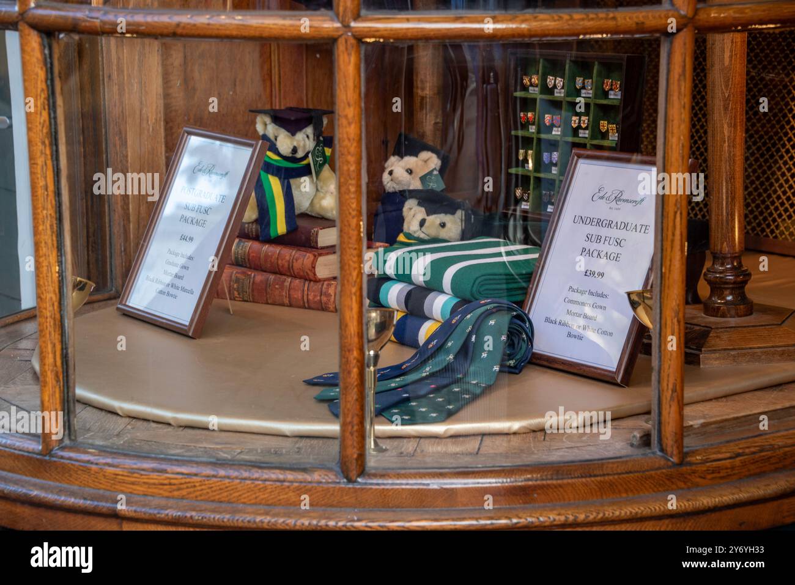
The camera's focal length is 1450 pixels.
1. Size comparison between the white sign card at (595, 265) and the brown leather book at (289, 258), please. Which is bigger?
white sign card
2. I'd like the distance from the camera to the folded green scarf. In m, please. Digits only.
1.86
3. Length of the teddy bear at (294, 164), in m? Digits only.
0.17
